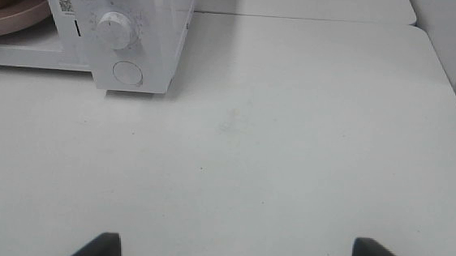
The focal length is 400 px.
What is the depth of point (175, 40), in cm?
53.0
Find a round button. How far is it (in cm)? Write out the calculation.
Position in the image: (114, 29)
Edges: (105, 41), (128, 18)
Span in the image = √((128 − 105)² + (41 − 18)²) = 33 px
Real span ≈ 3.6 cm
Depth = focal length × real span / span in the image = 400 × 3.6 / 33 = 43.6 cm
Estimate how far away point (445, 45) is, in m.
0.595
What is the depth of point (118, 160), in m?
0.459
